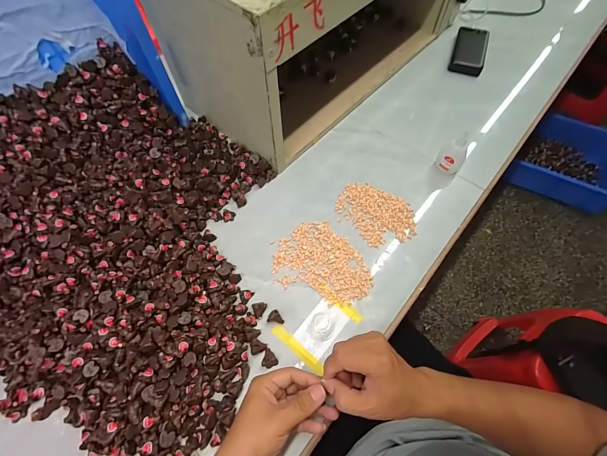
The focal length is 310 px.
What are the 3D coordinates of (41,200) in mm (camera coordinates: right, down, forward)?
(-391, -41, 457)

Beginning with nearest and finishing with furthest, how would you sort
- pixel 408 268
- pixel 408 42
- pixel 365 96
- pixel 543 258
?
1. pixel 408 268
2. pixel 365 96
3. pixel 408 42
4. pixel 543 258

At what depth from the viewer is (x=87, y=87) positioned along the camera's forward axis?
525mm

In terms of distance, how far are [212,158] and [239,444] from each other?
460 millimetres

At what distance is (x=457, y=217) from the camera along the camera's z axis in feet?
1.73

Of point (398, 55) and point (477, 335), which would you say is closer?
point (398, 55)

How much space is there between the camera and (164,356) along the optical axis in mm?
403

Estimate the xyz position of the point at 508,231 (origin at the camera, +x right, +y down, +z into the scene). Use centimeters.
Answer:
(88.8, 1.5, 132.2)

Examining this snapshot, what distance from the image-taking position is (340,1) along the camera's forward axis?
0.42 meters

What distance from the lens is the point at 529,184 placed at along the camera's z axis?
139.4 cm

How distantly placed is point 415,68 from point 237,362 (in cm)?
71.3

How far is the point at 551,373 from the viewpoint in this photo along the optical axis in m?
0.66

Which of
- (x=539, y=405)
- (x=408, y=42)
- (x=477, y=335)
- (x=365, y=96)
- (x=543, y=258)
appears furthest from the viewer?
(x=543, y=258)

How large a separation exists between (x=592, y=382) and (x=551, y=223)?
905mm

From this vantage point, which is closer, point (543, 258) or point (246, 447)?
point (246, 447)

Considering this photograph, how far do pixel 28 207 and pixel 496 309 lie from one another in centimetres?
139.9

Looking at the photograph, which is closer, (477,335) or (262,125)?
(262,125)

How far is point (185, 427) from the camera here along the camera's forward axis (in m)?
0.38

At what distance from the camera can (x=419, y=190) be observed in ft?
1.80

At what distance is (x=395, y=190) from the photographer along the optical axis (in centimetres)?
55.6

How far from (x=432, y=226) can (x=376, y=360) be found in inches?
10.94

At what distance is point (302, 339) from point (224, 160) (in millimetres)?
357

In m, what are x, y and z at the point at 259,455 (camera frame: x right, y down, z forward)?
(-0.045, 0.233, 0.314)
